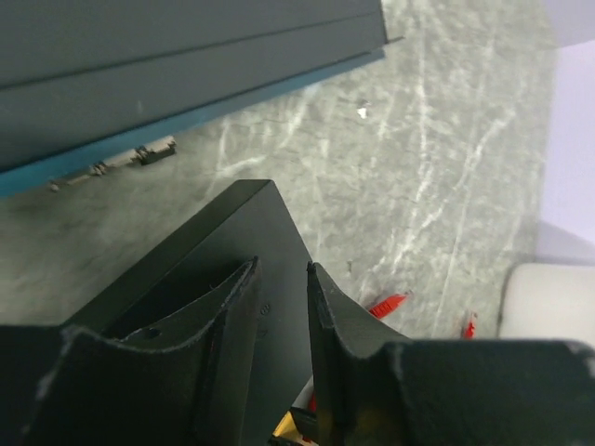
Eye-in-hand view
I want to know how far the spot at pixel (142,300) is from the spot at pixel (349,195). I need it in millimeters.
~153mm.
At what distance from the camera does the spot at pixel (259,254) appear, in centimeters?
~15.5cm.
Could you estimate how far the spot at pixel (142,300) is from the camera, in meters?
~0.120m.
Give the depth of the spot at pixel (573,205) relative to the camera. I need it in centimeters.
~66.5cm.
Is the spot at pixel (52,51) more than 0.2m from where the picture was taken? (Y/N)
N.
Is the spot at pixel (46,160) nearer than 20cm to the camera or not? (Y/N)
Y.
